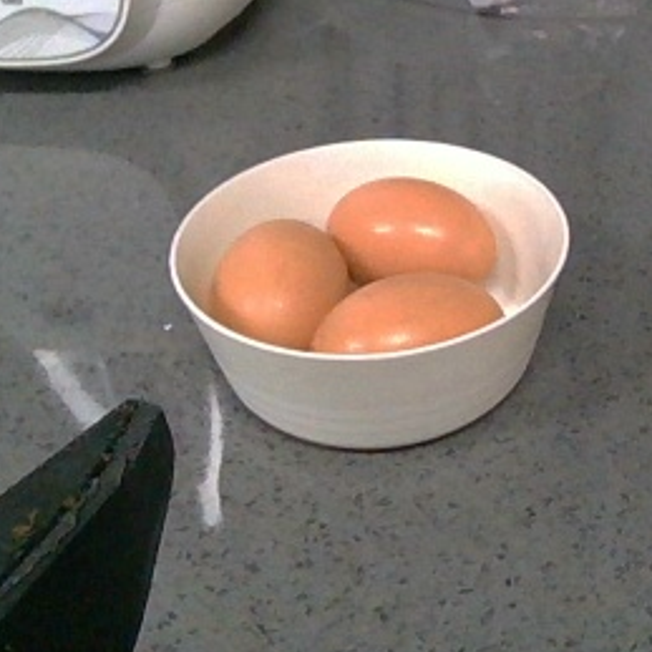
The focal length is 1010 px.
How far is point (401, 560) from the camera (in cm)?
25.3
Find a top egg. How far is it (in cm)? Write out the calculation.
Pixel: (393, 227)
Endpoints: (328, 229), (489, 229)
Size in pixels = 489 - 328 = 161 px
Physical size ≈ 5.1 cm
Depth = focal length × physical size / size in pixels = 1010 × 5.1 / 161 = 32.0 cm
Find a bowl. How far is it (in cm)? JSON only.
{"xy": [401, 399], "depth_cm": 26.3}
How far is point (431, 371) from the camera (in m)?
0.26
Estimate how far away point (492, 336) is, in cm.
26.2
